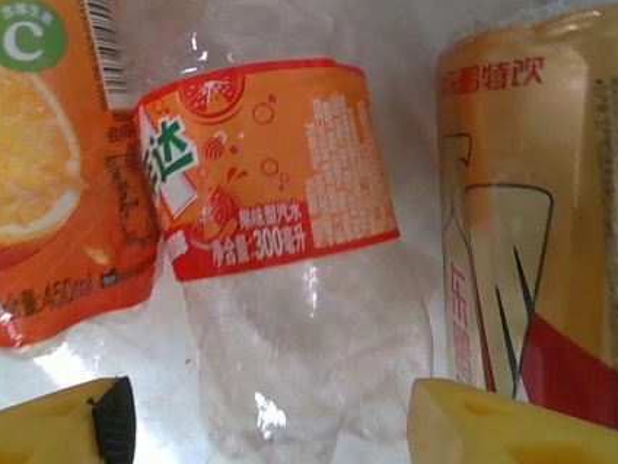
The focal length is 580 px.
Question: If the image were flipped top-to-bottom, would the brown label @ column 585, row 124 lie to the left or right of the orange label @ column 264, row 169?
Answer: Right

Question: If the brown label @ column 585, row 124 stays put and the orange label @ column 264, row 169 is nudged sideways toward it, is the orange label @ column 264, row 169 nudged left or right?
Answer: Right

